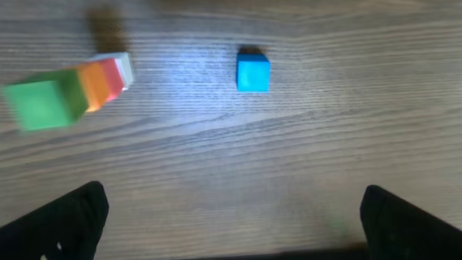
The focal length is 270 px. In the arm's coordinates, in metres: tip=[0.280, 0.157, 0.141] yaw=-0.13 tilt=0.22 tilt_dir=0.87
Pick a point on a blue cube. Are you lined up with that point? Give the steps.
Blue cube: pixel (253, 64)
Where the gripper would land: (225, 79)
Offset right in the image ≈ 0.023 m
Offset up in the image ≈ 0.018 m
Image right, in the arm's axes = (cos(yaw), sin(yaw)) = (cos(-0.13), sin(-0.13)) = (0.992, -0.130)
Image up, in the arm's axes = (-sin(yaw), cos(yaw)) = (0.130, 0.992)
Move = offset right × image right + offset up × image up = 0.023 × (0.992, -0.130) + 0.018 × (0.130, 0.992) = (0.025, 0.015) m
Goal = tip + move = (0.280, 0.157) + (0.025, 0.015) = (0.305, 0.172) m
Length of the move = √(0.025² + 0.015²) = 0.029 m
Lined up (within 0.02 m)? 0.029 ≥ 0.02, so no
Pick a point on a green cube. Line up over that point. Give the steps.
Green cube: pixel (46, 100)
Where the gripper would land: (225, 79)
Offset right in the image ≈ -0.093 m
Offset up in the image ≈ 0.023 m, after correcting for the viewing angle (in raw pixels, the point is below the landing spot)
Image right, in the arm's axes = (cos(yaw), sin(yaw)) = (cos(-0.13), sin(-0.13)) = (0.992, -0.130)
Image up, in the arm's axes = (-sin(yaw), cos(yaw)) = (0.130, 0.992)
Move = offset right × image right + offset up × image up = -0.093 × (0.992, -0.130) + 0.023 × (0.130, 0.992) = (-0.089, 0.035) m
Goal = tip + move = (0.280, 0.157) + (-0.089, 0.035) = (0.191, 0.192) m
Length of the move = √((-0.089)² + 0.035²) = 0.096 m
Lined up before moving (within 0.02 m)? 0.096 ≥ 0.02, so no
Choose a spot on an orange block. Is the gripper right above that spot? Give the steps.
Orange block: pixel (91, 73)
Where the gripper would land: (225, 79)
Offset right in the image ≈ -0.084 m
Offset up in the image ≈ 0.027 m
Image right, in the arm's axes = (cos(yaw), sin(yaw)) = (cos(-0.13), sin(-0.13)) = (0.992, -0.130)
Image up, in the arm's axes = (-sin(yaw), cos(yaw)) = (0.130, 0.992)
Move = offset right × image right + offset up × image up = -0.084 × (0.992, -0.130) + 0.027 × (0.130, 0.992) = (-0.080, 0.038) m
Goal = tip + move = (0.280, 0.157) + (-0.080, 0.038) = (0.200, 0.195) m
Length of the move = √((-0.080)² + 0.038²) = 0.089 m
Lined up (within 0.02 m)? 0.089 ≥ 0.02, so no
